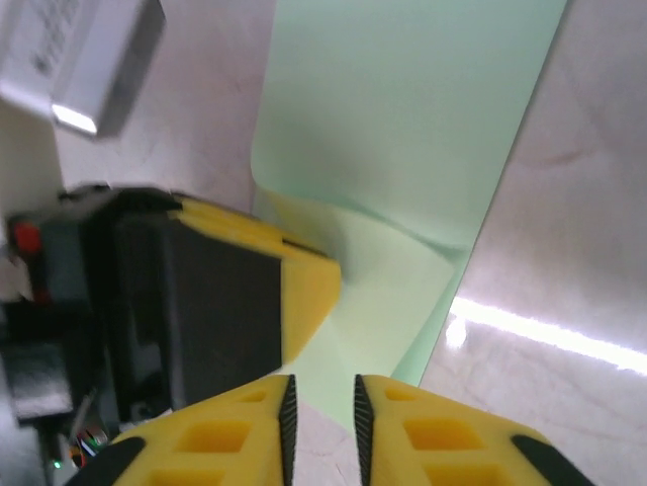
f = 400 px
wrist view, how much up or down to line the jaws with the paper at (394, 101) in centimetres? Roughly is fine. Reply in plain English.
The paper at (394, 101) is 6 cm up.
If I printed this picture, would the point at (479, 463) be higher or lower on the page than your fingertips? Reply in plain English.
The point at (479, 463) is lower in the picture.
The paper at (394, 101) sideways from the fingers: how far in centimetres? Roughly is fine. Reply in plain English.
Estimate: 2 cm to the right.
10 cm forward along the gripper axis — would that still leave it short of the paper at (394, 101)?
no
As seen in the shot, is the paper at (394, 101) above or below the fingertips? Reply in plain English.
In the shot, the paper at (394, 101) is above the fingertips.
